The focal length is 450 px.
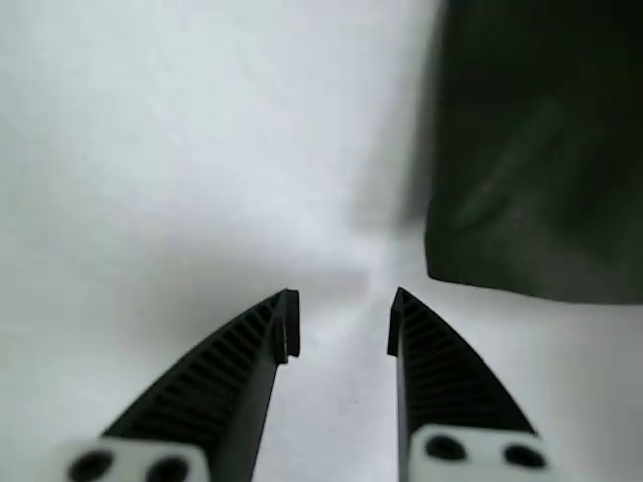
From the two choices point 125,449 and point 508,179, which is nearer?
point 125,449

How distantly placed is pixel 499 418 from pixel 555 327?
0.07 m

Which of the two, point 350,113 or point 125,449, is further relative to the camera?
point 350,113

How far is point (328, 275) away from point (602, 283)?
8.1 cm

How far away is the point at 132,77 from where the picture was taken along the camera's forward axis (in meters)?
0.11

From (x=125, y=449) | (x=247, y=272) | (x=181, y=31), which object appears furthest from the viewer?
(x=247, y=272)

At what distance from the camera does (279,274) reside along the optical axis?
13.3cm

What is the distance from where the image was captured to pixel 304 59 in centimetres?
11.0

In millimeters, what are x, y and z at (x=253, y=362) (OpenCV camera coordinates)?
(-15, 27, 101)

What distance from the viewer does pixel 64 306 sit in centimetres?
13.7

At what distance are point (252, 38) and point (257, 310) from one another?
2.67 inches

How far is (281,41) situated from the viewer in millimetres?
108

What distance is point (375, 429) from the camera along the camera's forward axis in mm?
156

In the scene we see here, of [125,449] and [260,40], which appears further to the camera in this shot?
[260,40]

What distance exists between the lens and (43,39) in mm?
107

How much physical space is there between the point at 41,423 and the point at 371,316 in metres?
0.12

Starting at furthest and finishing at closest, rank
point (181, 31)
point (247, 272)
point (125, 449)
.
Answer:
point (247, 272) > point (181, 31) > point (125, 449)

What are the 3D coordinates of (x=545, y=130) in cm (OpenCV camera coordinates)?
(5.8, -2.9, 11.9)

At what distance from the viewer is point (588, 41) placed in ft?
0.36

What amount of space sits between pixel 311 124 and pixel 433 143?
0.03m

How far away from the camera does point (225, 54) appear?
0.11 m

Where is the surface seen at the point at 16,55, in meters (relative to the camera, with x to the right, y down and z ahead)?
(-0.073, -0.044, 0.108)

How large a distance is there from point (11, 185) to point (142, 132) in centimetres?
3.9
